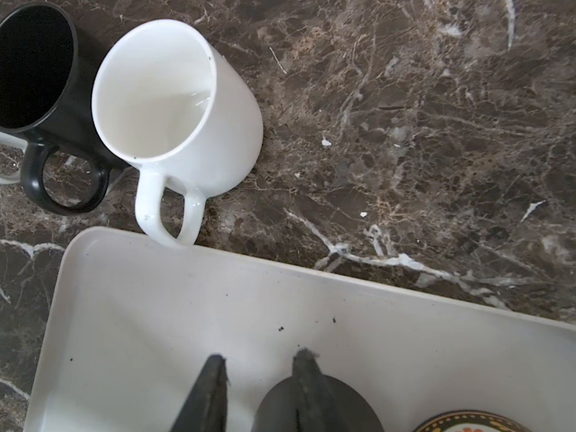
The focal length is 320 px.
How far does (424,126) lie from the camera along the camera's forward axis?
0.752 feet

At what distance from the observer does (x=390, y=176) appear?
0.755 feet

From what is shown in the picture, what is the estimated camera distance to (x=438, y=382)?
21.2cm

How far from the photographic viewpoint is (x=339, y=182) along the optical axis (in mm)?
235

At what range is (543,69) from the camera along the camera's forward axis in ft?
0.725

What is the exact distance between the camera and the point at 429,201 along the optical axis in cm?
22.5

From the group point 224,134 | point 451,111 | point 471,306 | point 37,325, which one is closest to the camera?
point 224,134

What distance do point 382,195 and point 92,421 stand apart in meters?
0.277

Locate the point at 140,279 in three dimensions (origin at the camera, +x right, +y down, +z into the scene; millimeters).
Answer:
(-121, 48, 249)

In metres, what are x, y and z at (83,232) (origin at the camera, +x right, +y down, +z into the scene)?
(-0.171, 0.013, 0.248)

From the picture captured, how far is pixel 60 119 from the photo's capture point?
174mm

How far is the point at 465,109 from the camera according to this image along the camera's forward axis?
22.6 centimetres

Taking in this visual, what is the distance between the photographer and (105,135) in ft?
0.558

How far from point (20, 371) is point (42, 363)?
0.140 ft

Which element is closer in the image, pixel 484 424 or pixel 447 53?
pixel 484 424

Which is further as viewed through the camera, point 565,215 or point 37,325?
point 37,325

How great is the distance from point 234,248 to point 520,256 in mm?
189

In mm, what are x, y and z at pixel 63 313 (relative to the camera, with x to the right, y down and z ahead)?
(-188, 76, 252)

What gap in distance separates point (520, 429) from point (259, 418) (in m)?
0.146

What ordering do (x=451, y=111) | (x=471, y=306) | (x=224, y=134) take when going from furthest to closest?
1. (x=451, y=111)
2. (x=471, y=306)
3. (x=224, y=134)

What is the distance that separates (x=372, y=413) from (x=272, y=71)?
240 millimetres

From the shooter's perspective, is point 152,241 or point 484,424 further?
point 152,241

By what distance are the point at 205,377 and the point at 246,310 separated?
0.154 metres
